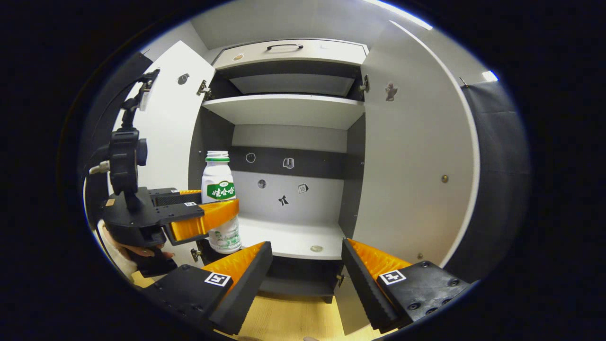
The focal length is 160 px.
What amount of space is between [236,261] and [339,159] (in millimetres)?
538

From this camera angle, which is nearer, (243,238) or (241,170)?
(243,238)

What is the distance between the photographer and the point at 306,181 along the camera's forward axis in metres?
0.582

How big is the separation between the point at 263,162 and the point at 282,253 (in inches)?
15.32

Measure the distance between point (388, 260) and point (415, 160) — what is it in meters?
0.141

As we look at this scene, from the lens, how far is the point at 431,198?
0.120 m

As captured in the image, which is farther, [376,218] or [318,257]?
[318,257]

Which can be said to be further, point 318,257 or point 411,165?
point 318,257

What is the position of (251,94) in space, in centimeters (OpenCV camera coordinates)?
(-24.1, -41.9, 57.5)

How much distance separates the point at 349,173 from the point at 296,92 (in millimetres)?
446

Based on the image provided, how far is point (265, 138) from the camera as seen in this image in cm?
58.0

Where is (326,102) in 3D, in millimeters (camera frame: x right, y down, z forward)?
(59, -212, 348)

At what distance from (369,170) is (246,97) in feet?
1.239

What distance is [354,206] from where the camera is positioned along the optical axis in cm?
41.1

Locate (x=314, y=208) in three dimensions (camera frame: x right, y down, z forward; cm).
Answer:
(4.2, 15.4, 58.6)

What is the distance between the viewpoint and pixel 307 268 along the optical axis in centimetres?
51.7

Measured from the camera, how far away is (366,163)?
319mm

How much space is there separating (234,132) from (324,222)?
575mm

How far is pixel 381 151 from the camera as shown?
9.76 inches

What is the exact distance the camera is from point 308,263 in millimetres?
556

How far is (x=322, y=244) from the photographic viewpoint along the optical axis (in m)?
0.405

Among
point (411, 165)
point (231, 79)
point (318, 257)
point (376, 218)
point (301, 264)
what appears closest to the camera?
point (411, 165)

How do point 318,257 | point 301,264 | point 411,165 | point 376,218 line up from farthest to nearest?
point 301,264 > point 318,257 > point 376,218 > point 411,165
